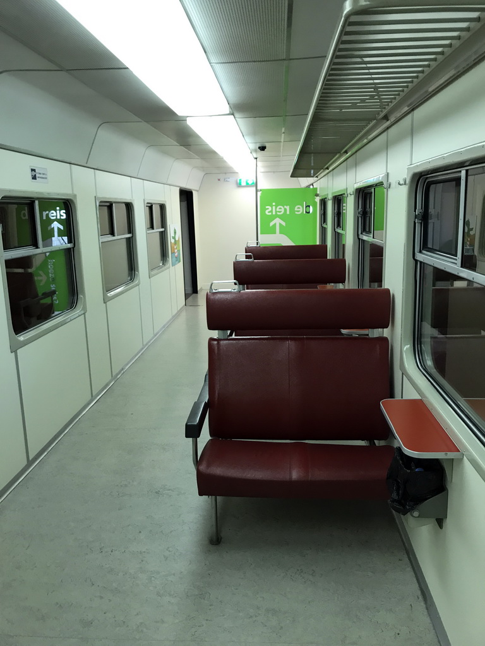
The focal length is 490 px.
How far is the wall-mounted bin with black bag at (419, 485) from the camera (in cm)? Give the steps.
Edge pixels: (398, 447), (398, 514)
Real size ~ 28.0 cm
Size in the image = 514 - 447 = 67 px
Distance = focal length * real size / size in the image = 490 * 28.0 / 67 = 204.8 cm
